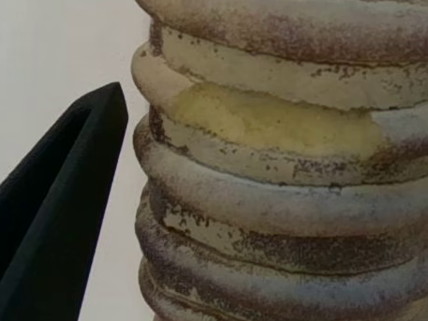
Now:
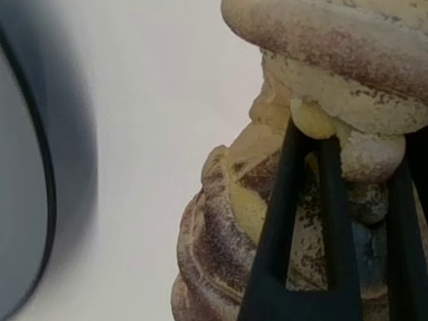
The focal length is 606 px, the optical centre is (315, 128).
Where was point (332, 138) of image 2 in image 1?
moved
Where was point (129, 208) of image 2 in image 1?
out of view
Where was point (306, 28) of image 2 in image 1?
moved
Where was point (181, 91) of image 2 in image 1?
out of view
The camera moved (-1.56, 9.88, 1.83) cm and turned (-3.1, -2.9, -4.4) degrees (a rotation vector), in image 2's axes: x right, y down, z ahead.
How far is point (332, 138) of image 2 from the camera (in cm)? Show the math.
In image 1: it moved, so can't triangulate
Depth by eye ~ 10.4 cm
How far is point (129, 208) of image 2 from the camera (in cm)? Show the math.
In image 1: out of view, so can't triangulate
Depth by eye ~ 22.5 cm
